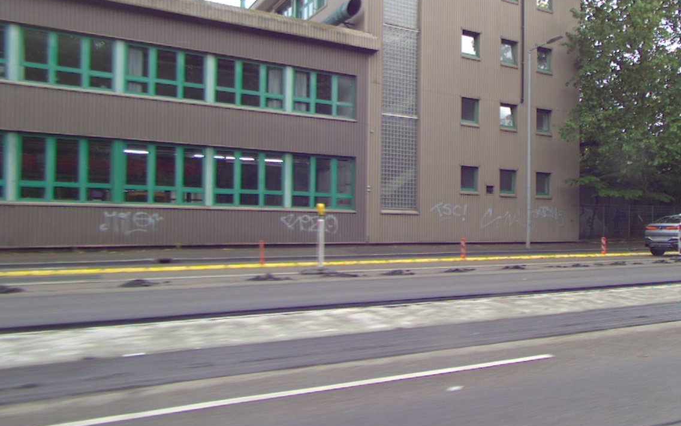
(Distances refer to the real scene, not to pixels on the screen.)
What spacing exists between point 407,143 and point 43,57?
17523 millimetres

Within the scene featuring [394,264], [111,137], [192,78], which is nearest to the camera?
[394,264]

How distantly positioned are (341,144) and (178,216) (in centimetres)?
834

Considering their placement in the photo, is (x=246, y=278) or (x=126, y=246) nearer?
(x=246, y=278)

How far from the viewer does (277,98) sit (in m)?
28.0

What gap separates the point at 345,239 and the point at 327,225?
118 cm

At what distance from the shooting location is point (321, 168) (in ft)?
108

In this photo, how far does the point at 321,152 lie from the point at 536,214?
46.7ft

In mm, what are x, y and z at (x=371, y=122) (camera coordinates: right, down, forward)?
(1621, -4373, 29815)

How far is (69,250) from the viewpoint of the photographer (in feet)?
76.1

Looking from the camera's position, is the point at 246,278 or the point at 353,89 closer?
the point at 246,278

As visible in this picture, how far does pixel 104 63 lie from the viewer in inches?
1133

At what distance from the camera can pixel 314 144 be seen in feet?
93.2

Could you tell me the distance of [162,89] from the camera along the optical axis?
31356mm

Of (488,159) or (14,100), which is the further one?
(488,159)

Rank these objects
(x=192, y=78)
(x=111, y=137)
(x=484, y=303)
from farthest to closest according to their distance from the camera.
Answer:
1. (x=192, y=78)
2. (x=111, y=137)
3. (x=484, y=303)

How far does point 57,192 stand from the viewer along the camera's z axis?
24006 millimetres

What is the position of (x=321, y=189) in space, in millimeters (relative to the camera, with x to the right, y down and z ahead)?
(-866, -1110, 28746)

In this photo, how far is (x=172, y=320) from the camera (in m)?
8.48

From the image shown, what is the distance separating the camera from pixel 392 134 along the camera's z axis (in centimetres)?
3044

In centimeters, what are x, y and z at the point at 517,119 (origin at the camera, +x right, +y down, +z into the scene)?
(1040, -530, 3390)

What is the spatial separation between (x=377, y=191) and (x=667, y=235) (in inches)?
538

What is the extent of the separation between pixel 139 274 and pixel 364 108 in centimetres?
1788
